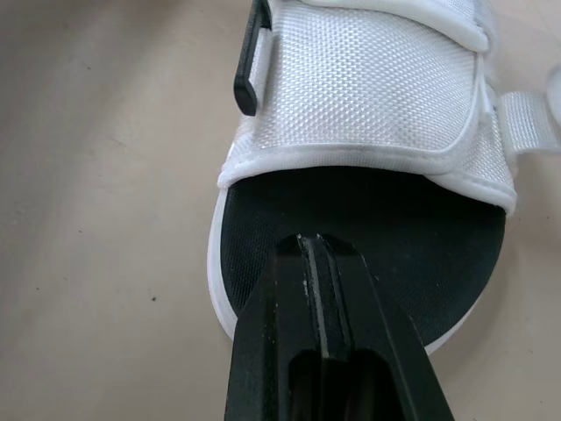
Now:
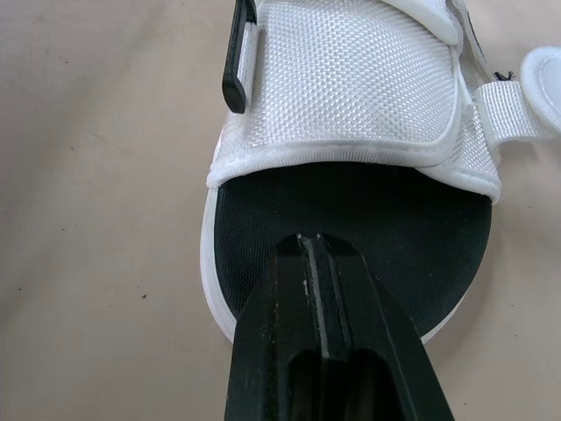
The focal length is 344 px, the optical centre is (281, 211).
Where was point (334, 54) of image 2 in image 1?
[346, 61]
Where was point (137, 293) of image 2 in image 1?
[147, 295]
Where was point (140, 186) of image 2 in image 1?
[154, 190]
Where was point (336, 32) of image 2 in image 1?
[349, 40]
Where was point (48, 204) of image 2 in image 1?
[67, 207]
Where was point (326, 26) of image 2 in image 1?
[339, 33]
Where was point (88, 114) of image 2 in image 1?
[107, 119]
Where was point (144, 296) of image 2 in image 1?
[153, 299]
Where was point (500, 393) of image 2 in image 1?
[510, 411]
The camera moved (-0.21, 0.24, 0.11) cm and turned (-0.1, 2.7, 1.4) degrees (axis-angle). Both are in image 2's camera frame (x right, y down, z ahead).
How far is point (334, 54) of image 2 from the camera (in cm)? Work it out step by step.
In image 1: (346, 61)
Lens distortion: small
With the camera's turn undone = (346, 61) rotated by (0.1, -2.7, -1.4) degrees = (326, 60)
Disparity in x = 326 - 334 = -8 px, too small to triangulate
Depth by eye ≈ 9.8 cm
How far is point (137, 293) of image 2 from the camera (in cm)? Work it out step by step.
In image 1: (147, 295)
Lens distortion: small
With the camera's turn undone = (147, 295) rotated by (0.1, -2.7, -1.4) degrees = (130, 300)
Disparity in x = 130 - 137 = -7 px, too small to triangulate
Depth by eye ≈ 10.2 cm
